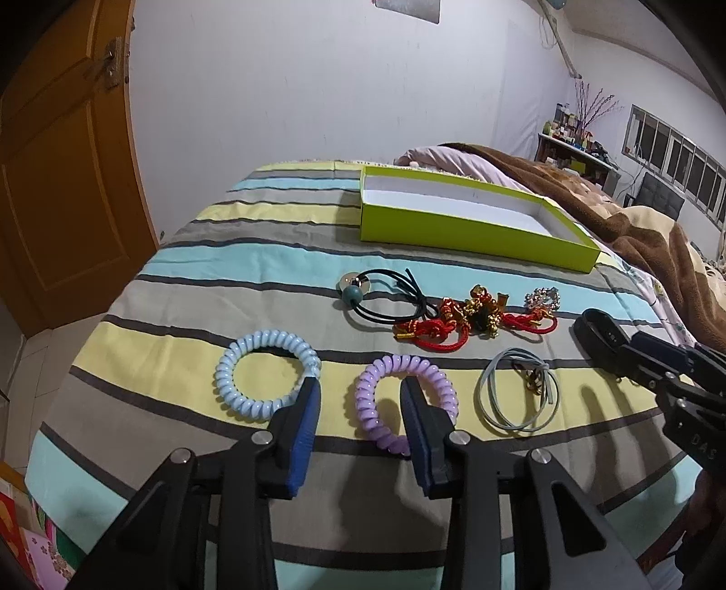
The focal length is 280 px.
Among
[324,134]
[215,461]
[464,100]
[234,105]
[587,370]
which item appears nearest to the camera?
[215,461]

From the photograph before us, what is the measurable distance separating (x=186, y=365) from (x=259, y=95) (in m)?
1.22

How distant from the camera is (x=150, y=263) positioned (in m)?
0.20

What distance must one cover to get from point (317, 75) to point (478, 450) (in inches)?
53.51

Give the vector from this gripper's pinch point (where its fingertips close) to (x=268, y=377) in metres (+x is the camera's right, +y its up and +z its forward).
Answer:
(-0.045, 0.001, 0.004)

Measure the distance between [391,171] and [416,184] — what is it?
0.122 feet

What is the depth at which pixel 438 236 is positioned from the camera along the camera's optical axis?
8.97 inches

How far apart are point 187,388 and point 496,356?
0.17 metres

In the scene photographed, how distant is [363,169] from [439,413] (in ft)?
1.02

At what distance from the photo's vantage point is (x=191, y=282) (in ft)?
0.61

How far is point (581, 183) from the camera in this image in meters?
0.92

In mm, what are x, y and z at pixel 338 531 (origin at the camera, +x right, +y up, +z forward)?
(-8, -84, 83)

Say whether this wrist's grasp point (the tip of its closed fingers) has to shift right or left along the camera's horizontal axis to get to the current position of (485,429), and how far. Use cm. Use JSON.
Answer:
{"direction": "right", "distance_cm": 6.3}

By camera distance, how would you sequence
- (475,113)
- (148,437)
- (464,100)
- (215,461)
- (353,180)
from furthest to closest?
(475,113) → (464,100) → (353,180) → (148,437) → (215,461)

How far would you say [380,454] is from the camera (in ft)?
0.36

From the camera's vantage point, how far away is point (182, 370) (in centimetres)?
13.0

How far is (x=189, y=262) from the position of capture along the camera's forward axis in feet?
0.66

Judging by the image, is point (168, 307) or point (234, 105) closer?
point (168, 307)

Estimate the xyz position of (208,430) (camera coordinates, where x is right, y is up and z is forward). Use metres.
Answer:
(-0.070, -0.055, 0.108)

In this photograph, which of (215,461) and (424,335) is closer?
(215,461)

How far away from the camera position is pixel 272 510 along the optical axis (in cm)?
8.6

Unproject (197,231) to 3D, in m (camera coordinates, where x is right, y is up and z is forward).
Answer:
(-0.163, 0.081, 0.240)

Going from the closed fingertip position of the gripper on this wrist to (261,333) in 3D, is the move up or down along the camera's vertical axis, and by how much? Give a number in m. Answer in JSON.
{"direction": "up", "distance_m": 0.023}

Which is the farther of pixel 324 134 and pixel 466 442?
pixel 324 134

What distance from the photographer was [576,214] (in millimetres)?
541

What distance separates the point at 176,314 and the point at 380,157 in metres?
1.42

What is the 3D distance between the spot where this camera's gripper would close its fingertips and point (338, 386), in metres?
0.01
